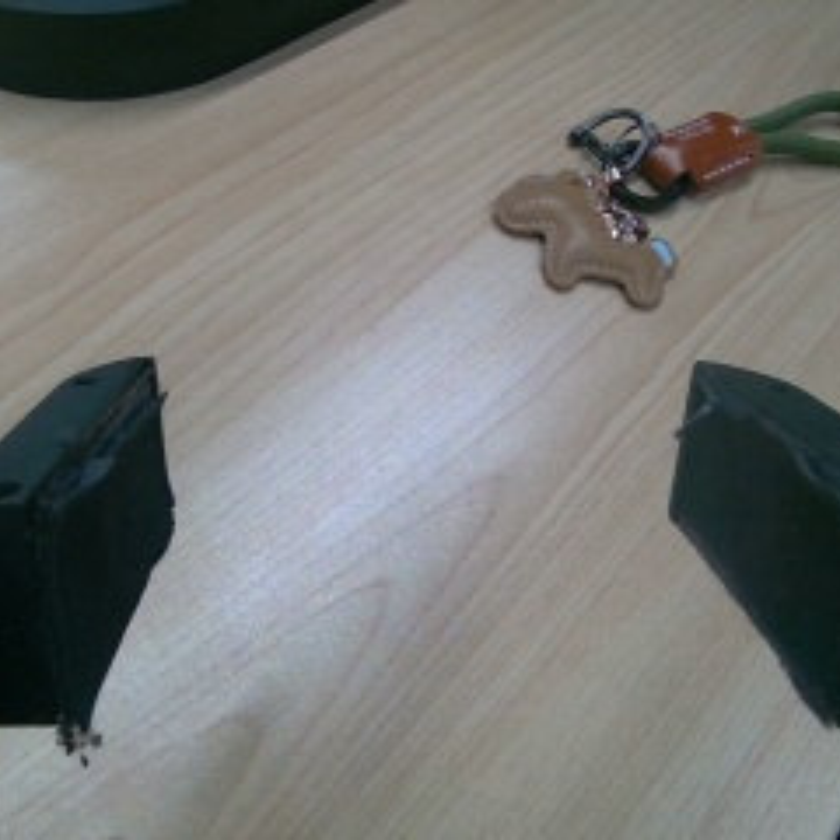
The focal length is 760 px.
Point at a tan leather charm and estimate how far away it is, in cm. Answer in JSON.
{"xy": [547, 208], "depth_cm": 23.6}
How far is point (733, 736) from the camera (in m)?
0.160
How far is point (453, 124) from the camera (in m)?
0.260
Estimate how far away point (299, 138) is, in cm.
24.9
